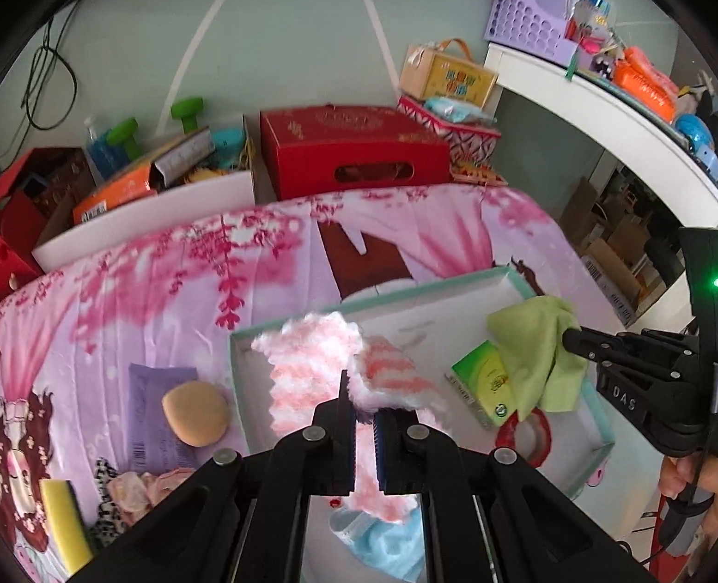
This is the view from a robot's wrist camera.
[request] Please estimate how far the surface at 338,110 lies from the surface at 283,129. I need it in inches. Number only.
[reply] 6.9
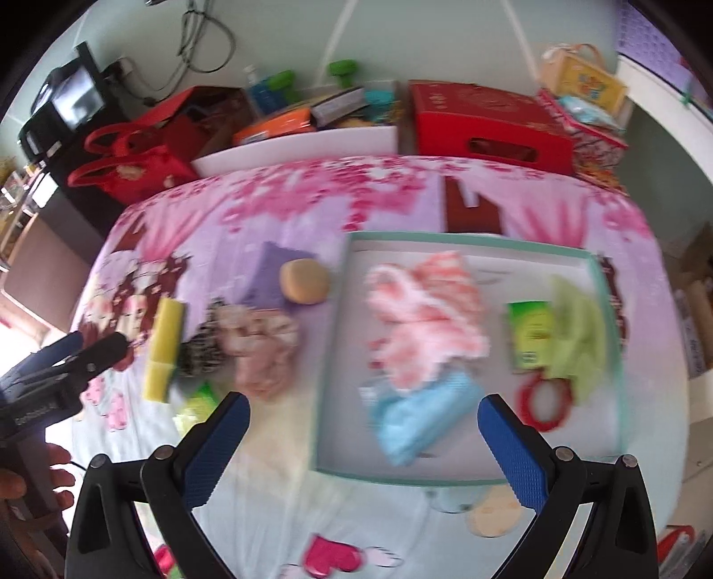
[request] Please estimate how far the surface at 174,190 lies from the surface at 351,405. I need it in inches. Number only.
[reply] 21.9
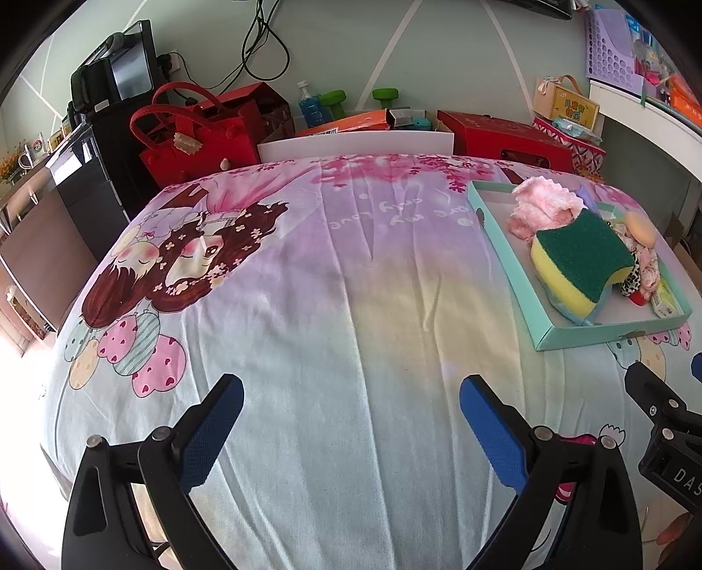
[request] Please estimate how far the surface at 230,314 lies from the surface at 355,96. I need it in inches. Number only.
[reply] 29.2
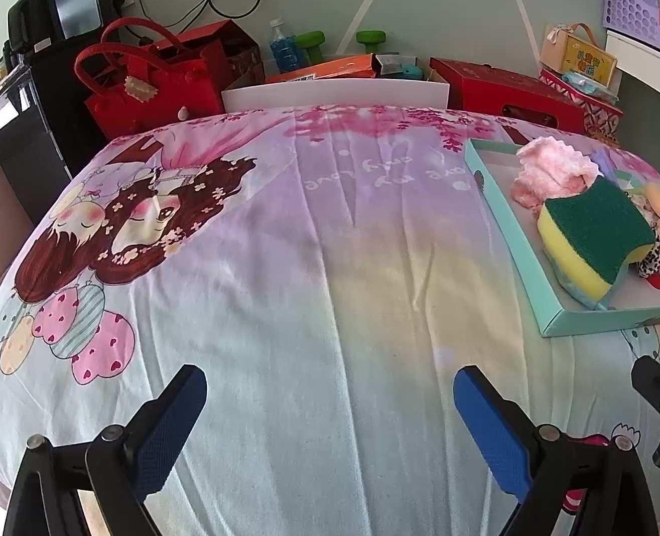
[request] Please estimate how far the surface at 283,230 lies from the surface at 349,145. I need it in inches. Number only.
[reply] 6.4
